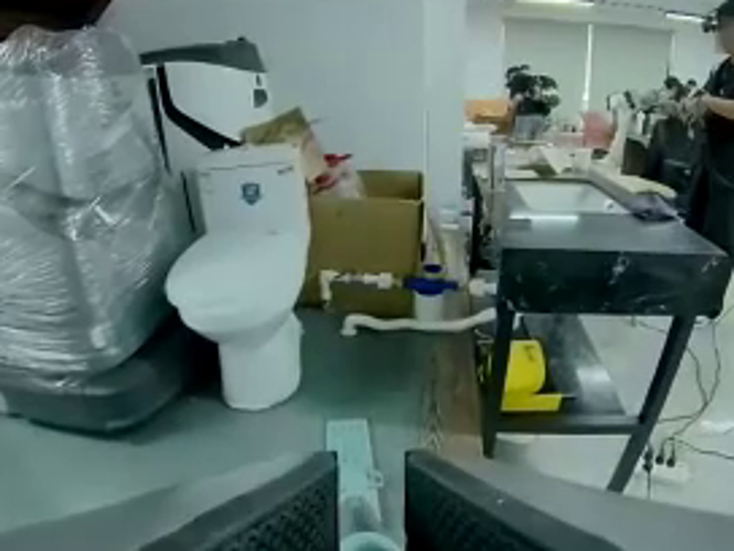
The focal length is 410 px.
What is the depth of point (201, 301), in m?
1.036
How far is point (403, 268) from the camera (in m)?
1.668
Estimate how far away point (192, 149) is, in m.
1.565
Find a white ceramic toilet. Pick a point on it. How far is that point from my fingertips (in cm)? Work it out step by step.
Where the fingertips would meet: at (393, 451), depth ~ 11.0 cm
White ceramic toilet: at (233, 287), depth ~ 106.6 cm
Forward = object depth - fingertip depth = 106.6 - 11.0 = 95.6 cm
Right of the fingertips ~ -36.4 cm
Down from the fingertips ~ 1.3 cm
Distance = sqrt(forward**2 + right**2 + down**2) = sqrt(95.6**2 + (-36.4)**2 + 1.3**2) = 102.3 cm
